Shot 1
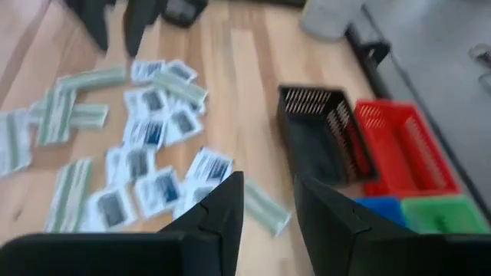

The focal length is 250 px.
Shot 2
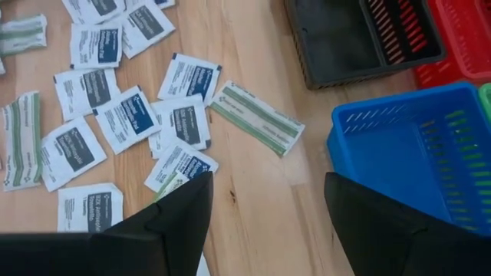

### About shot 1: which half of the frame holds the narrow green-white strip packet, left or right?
Left.

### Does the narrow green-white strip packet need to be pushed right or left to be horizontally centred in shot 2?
Right.

